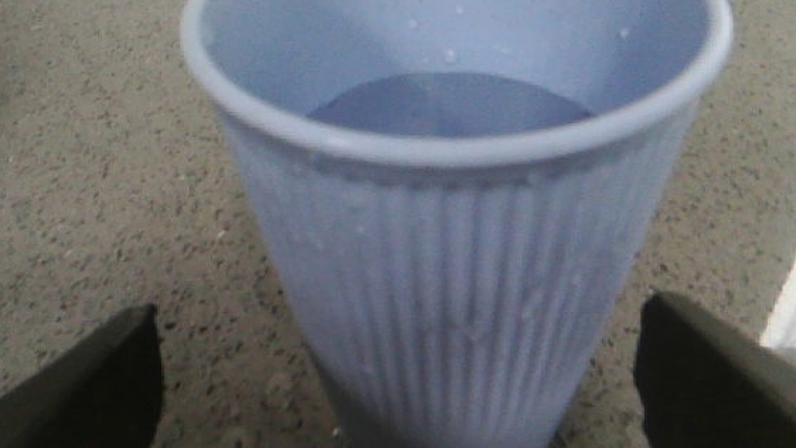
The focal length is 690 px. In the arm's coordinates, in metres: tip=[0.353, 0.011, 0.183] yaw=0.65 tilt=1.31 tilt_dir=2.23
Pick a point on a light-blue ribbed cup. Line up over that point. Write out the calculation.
Light-blue ribbed cup: at (470, 260)
Going straight down, the gripper lands at: (411, 376)
Gap right in the picture ≈ 0.009 m
Gap up in the picture ≈ -0.011 m, after correcting for the viewing angle (in raw pixels, the point is above the landing spot)
Picture right, in the arm's axes = (cos(yaw), sin(yaw)) = (cos(0.65), sin(0.65)) = (0.796, 0.605)
Picture up, in the arm's axes = (-sin(yaw), cos(yaw)) = (-0.605, 0.796)
Move = gap right · picture right + gap up · picture up = 0.009 · (0.796, 0.605) + (-0.011) · (-0.605, 0.796) = (0.014, -0.003) m
Target = tip + move = (0.353, 0.011) + (0.014, -0.003) = (0.367, 0.008) m
Distance to move = √(0.014² + (-0.003)²) = 0.014 m
Lined up before the move (within 0.02 m)? 0.014 < 0.02, so yes
